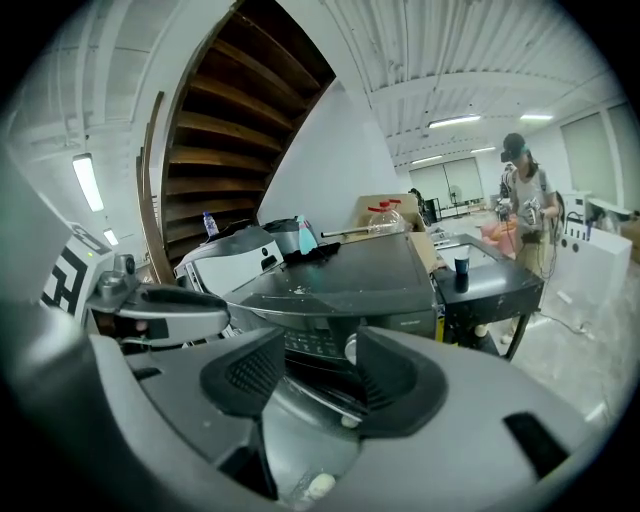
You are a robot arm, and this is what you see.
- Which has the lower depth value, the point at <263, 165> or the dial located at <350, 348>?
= dial located at <350, 348>
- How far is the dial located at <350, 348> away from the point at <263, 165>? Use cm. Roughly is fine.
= 193
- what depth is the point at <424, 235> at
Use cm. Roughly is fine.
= 74
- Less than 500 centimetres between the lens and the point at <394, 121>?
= Yes
